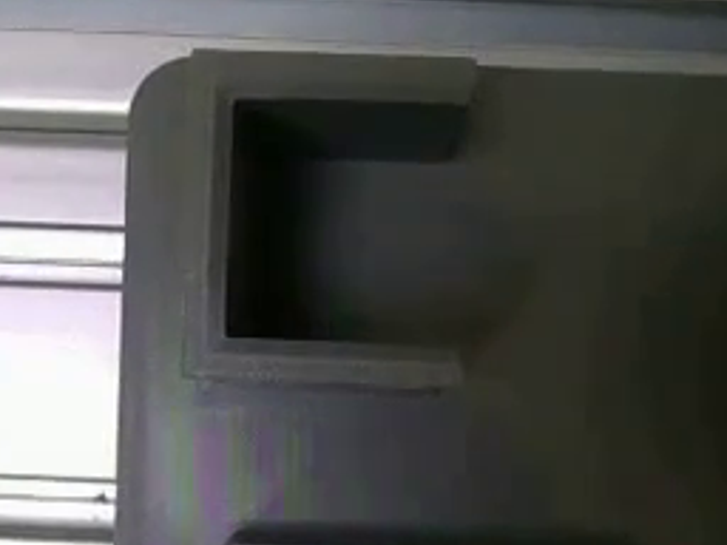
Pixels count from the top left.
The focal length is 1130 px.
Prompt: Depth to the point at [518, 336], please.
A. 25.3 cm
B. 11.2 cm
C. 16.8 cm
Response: C

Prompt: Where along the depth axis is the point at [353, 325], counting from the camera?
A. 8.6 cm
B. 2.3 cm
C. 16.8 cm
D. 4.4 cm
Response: C

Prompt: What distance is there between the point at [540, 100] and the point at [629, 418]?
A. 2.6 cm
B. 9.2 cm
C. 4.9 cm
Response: C

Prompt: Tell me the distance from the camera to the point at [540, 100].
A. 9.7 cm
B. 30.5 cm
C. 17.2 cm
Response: C

